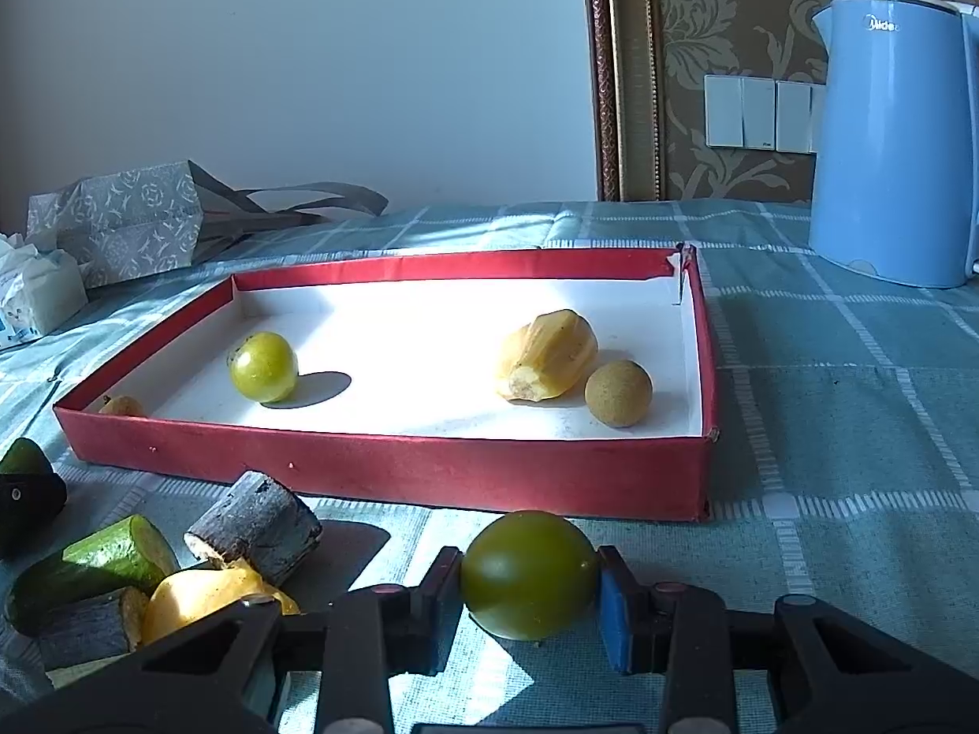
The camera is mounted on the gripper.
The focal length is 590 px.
<question>The yellow peeled fruit at pixel 547,356: how wide?</question>
<answer>Somewhere near 49 mm.</answer>
<question>Which one's further back, the blue kettle at pixel 902,146 or the yellow peeled fruit at pixel 547,356?</question>
<answer>It's the blue kettle.</answer>
<question>Guess how far the round green tomato at pixel 529,574 is from the lens.</question>
<answer>About 122 mm from the camera.</answer>
<question>Work out how far the yellow peeled fruit at pixel 547,356 is from the blue kettle at pixel 902,146.</question>
<answer>Around 335 mm, point to point.</answer>
<question>Checking: how far is the small brown round fruit at pixel 616,392 from my camera right now?</question>
<answer>230 mm, roughly.</answer>
